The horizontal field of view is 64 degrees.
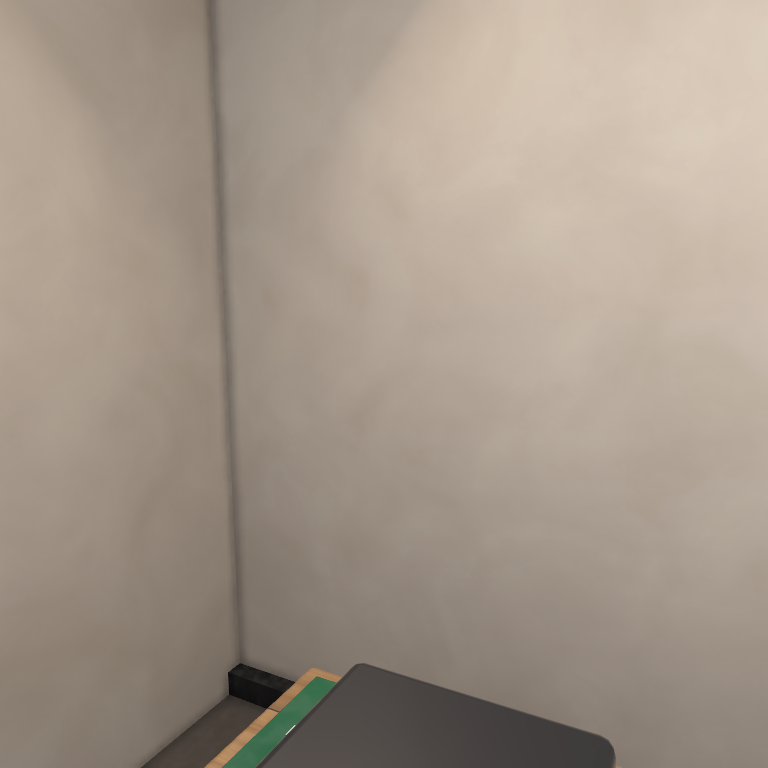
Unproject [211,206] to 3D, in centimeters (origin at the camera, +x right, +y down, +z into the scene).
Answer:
(-52.3, -53.8, 185.6)

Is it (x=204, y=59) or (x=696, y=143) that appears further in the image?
(x=204, y=59)

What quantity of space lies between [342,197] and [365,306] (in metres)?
0.305

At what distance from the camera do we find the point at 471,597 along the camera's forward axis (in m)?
1.651

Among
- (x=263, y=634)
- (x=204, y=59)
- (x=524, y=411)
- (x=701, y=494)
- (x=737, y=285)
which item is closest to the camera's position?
(x=737, y=285)

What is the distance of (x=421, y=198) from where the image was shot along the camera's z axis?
1.575m

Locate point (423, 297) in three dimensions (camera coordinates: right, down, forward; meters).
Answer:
(0.104, -0.227, 1.607)

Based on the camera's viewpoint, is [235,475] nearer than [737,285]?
No

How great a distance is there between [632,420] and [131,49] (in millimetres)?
1552

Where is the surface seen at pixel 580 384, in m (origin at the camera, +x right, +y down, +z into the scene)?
(0.465, 0.001, 1.447)

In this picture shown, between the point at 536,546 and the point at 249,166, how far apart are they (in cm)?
134.2

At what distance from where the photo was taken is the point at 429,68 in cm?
152.2

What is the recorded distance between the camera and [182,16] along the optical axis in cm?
171.7

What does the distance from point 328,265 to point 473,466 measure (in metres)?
0.687

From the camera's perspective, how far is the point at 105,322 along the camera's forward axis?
5.092 feet

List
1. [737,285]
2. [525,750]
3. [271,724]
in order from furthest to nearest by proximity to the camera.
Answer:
1. [737,285]
2. [271,724]
3. [525,750]

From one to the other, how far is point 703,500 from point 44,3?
1.838m

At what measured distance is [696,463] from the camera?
4.436 ft

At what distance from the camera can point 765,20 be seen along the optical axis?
1196 mm

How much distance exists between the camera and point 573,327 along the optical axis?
1.438 meters

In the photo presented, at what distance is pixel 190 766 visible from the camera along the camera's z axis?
1.735 m

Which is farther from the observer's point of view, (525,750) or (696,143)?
(696,143)

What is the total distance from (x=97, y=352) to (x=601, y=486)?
128.0 cm
